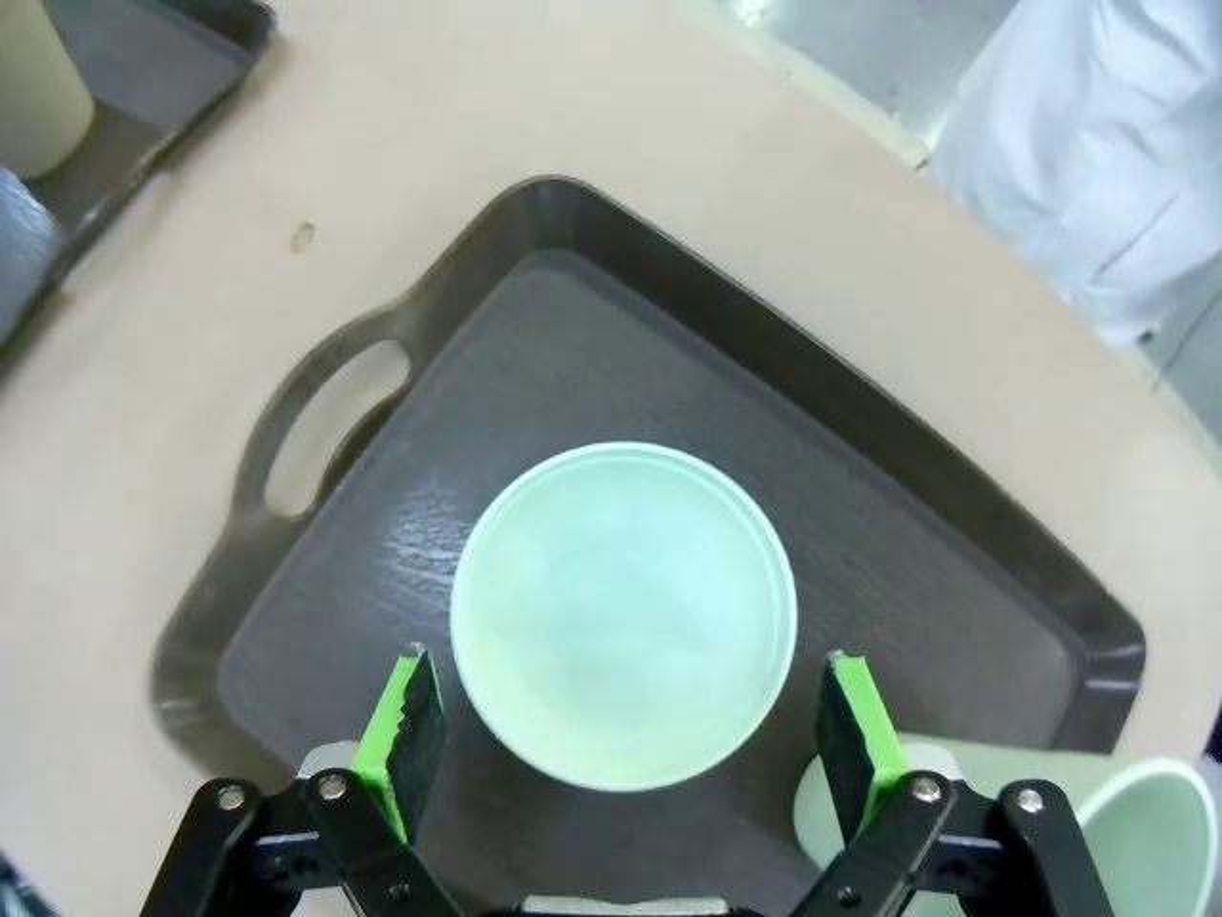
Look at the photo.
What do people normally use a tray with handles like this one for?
carrying food and dishes
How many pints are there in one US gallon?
8 pints
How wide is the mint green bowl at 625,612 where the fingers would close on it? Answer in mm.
roughly 115 mm
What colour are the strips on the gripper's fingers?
bright green
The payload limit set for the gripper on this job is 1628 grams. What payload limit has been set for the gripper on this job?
1628 grams
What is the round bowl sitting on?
a dark tray
